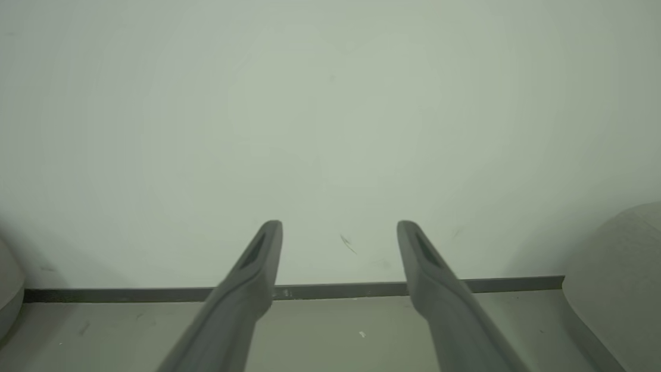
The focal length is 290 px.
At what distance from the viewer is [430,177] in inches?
23.00

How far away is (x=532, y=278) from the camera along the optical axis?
2.324 ft

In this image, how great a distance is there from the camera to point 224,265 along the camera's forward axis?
697mm

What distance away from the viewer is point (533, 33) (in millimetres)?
463

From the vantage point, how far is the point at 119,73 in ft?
1.698

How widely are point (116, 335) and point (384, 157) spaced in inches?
28.70

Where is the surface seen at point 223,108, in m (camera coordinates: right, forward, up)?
(-0.189, 0.536, 0.138)

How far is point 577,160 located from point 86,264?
3.775 feet

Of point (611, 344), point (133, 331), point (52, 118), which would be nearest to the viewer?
point (611, 344)

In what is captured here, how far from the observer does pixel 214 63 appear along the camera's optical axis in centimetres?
50.5

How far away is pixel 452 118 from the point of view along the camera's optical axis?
53.1 centimetres

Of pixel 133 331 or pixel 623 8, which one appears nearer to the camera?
pixel 623 8

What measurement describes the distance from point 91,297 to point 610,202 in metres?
1.298

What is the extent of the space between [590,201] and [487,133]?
32.0 centimetres

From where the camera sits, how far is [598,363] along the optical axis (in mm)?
496

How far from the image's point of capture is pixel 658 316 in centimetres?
36.1

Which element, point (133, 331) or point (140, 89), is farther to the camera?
point (133, 331)

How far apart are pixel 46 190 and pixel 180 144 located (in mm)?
338

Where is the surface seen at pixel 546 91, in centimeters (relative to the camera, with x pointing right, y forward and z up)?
(39.2, 50.4, 17.2)

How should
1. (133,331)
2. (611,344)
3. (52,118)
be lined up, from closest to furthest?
(611,344) → (52,118) → (133,331)

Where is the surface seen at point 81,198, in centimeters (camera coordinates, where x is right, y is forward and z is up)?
(-53.4, 62.8, -2.6)

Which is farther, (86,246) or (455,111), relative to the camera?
(86,246)

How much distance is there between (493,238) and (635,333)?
300mm
